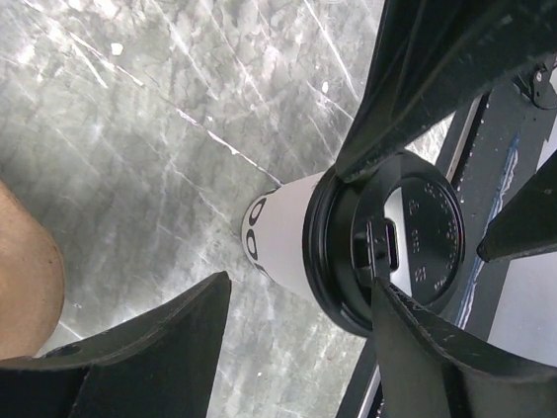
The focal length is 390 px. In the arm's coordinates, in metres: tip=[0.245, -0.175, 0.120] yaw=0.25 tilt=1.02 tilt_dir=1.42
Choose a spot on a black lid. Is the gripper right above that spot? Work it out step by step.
Black lid: at (389, 224)
Spot straight below the gripper: (209, 269)
Error right in the image: about 0.040 m
Error up in the image: about 0.025 m
Image right, in the arm's axes = (cos(yaw), sin(yaw)) = (cos(0.25), sin(0.25)) = (0.969, 0.247)
Image up, in the arm's axes = (-sin(yaw), cos(yaw)) = (-0.247, 0.969)
Move = error right * image right + error up * image up = 0.040 * (0.969, 0.247) + 0.025 * (-0.247, 0.969) = (0.033, 0.034) m
Target = tip + move = (0.245, -0.175) + (0.033, 0.034) = (0.278, -0.141) m
Distance to move = sqrt(0.033^2 + 0.034^2) = 0.047 m
Lined up (within 0.02 m)? 0.047 >= 0.02, so no
